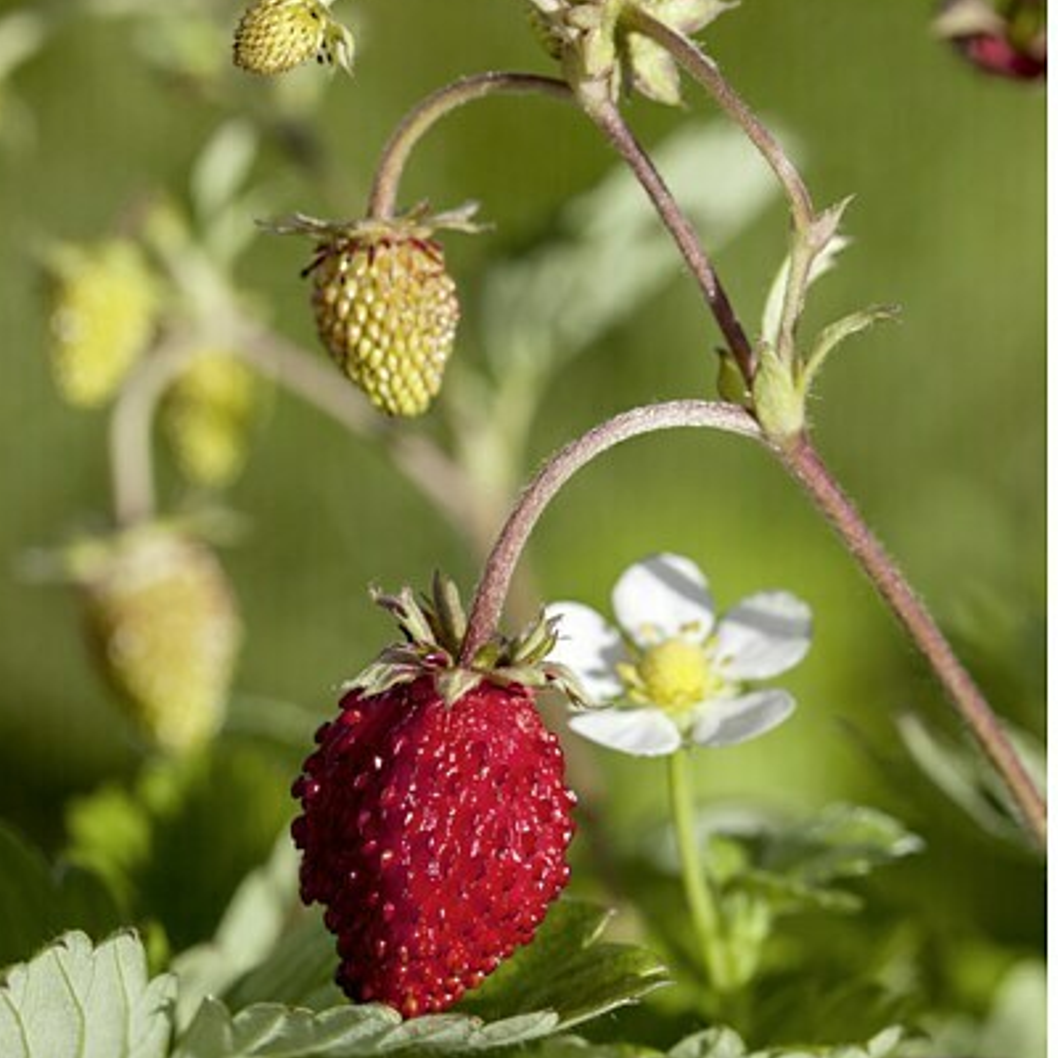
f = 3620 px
(1) How far is the unripe green strawberry at (165, 633) located from the arching stem at (562, 477)?
A. 4 centimeters B. 8 centimeters C. 2 centimeters
Solution: B
(2) How big is the depth gap between the unripe green strawberry at (165, 633) and the arching stem at (562, 477)?
A. 17 centimeters B. 7 centimeters C. 11 centimeters D. 26 centimeters
Solution: B
(3) In the actual world, the point at (1022, 675) is how far from the white strawberry flower at (678, 659)?
A. 2 centimeters B. 3 centimeters
Solution: B
(4) In three-dimensional space, how far apart are the ripe red strawberry at (437, 810) and the point at (128, 361)?
A. 13 centimeters B. 8 centimeters C. 22 centimeters
Solution: B
(5) what depth is the white strawberry flower at (678, 659) at
A. 40 centimeters B. 58 centimeters C. 18 centimeters D. 27 centimeters
Solution: C
(6) I want to know how far the ripe red strawberry at (437, 810) is from the camera.
A. 16 centimeters B. 9 centimeters C. 27 centimeters
Solution: A
(7) I'd like the distance from the camera to the point at (109, 1019).
A. 16 centimeters B. 4 centimeters C. 8 centimeters D. 2 centimeters
Solution: A
